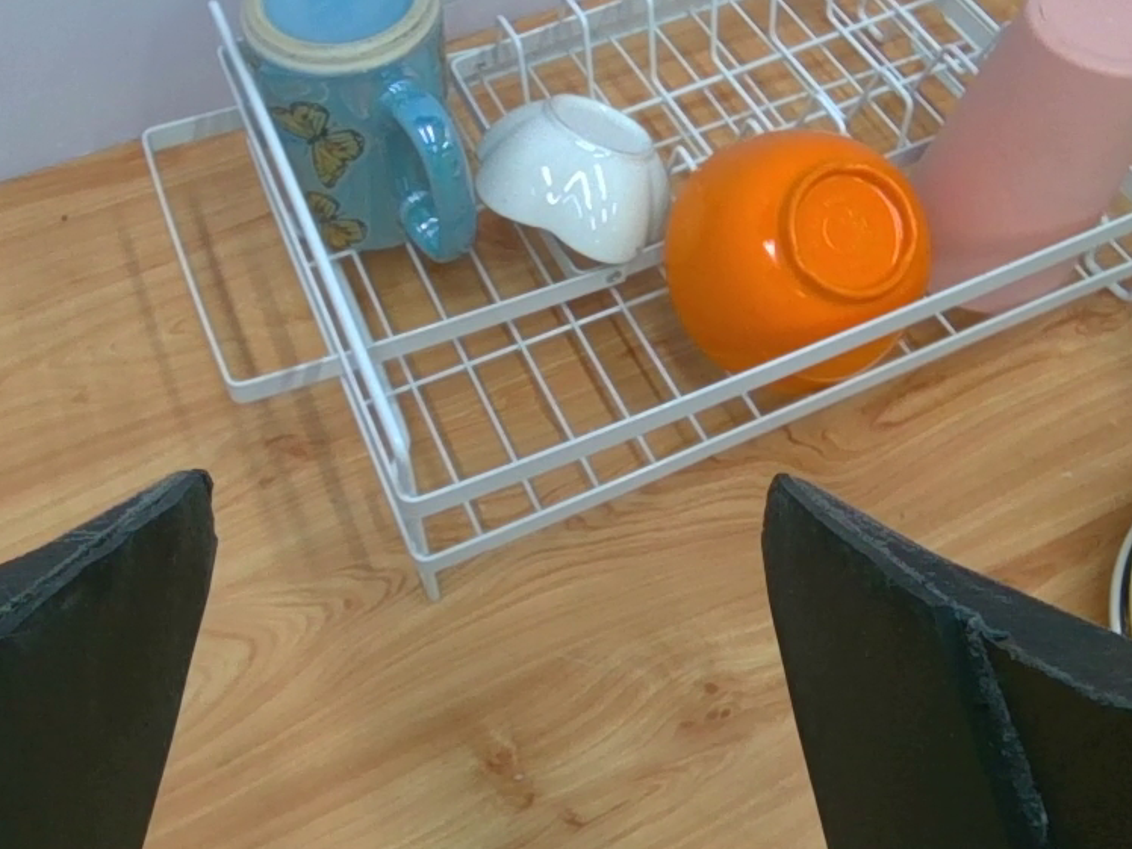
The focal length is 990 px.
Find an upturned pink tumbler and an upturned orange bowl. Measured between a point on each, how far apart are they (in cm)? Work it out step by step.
Upturned pink tumbler: at (1057, 123), depth ≈ 37.5 cm
Upturned orange bowl: at (796, 247), depth ≈ 38.5 cm
Gap in the image plane ≈ 10.8 cm
Depth gap = 38.5 - 37.5 = 1.0 cm
Total distance = sqrt(gap in the image plane^2 + depth gap^2) = sqrt(10.8^2 + 1.0^2) = 10.8 cm
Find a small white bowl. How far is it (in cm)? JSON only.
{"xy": [574, 174], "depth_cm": 42.5}
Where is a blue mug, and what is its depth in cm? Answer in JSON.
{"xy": [351, 91], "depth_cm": 40.0}
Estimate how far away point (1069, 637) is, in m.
0.086
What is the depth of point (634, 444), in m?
0.471
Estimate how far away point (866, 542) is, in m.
0.112
